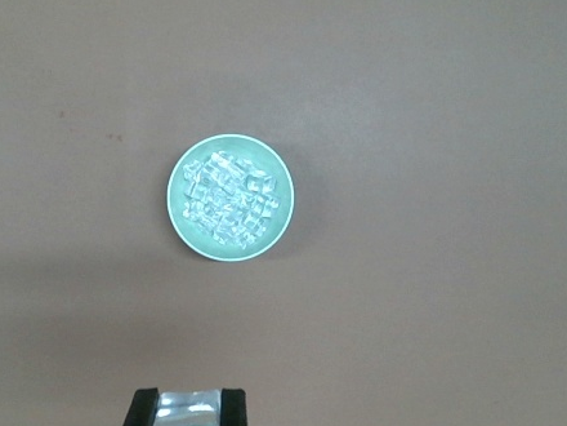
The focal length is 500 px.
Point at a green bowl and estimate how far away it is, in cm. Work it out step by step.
Position in the image: (231, 199)
Edge pixels: (166, 198), (294, 198)
Span in the image = 294 - 166 = 128 px
True span ≈ 13.8 cm
Distance = focal length × true span / span in the image = 500 × 13.8 / 128 = 53.9 cm
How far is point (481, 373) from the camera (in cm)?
60.4
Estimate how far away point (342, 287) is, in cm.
59.1
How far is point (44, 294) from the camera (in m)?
0.593
